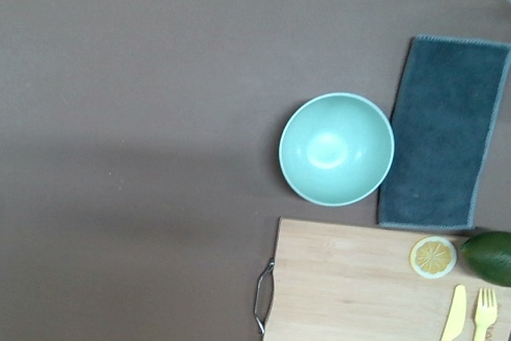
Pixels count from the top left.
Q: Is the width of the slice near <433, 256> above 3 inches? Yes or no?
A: No
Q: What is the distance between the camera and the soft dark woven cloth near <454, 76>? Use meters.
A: 0.487 meters or so.
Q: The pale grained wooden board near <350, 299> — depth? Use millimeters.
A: Around 550 millimeters.
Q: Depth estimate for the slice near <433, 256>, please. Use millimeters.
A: Somewhere near 527 millimeters.
